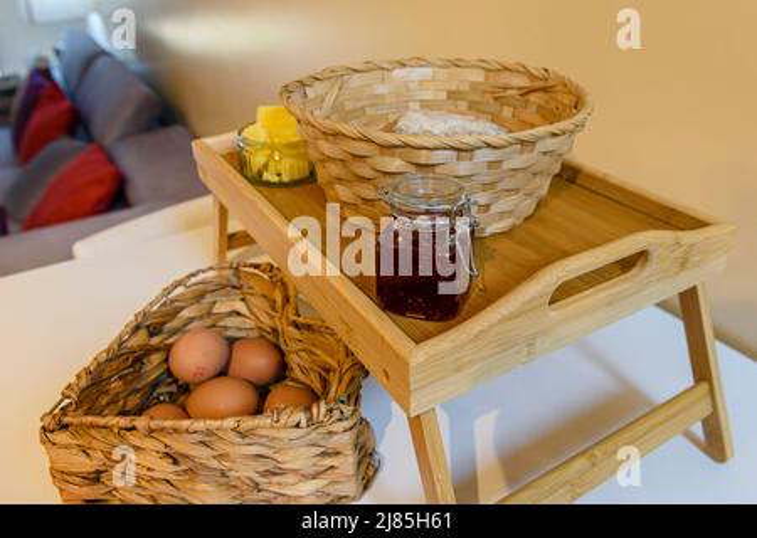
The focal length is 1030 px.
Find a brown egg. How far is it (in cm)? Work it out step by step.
Position in the image: (222, 399)
Edges: (185, 402), (256, 395)
Apparent size = sqrt((256 - 185)^2 + (402 - 395)^2) = 71 px
Actual size ≈ 6.2 cm
Distance from the camera = focal length * actual size / apparent size = 1030 * 6.2 / 71 = 89.9 cm
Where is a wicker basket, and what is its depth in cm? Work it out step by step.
Position in the image: (212, 446)
Edges: (44, 426), (357, 392)
Apparent size = sqrt((357 - 44)^2 + (426 - 392)^2) = 315 px
Actual size ≈ 24.8 cm
Distance from the camera = focal length * actual size / apparent size = 1030 * 24.8 / 315 = 81.1 cm
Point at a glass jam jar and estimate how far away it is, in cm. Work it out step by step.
Position in the image: (426, 249)
Edges: (421, 318), (431, 177)
Apparent size = sqrt((431 - 421)^2 + (318 - 177)^2) = 141 px
Actual size ≈ 10.1 cm
Distance from the camera = focal length * actual size / apparent size = 1030 * 10.1 / 141 = 73.8 cm
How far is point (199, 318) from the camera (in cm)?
98.7
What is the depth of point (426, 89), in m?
0.948
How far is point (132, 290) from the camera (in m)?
1.135
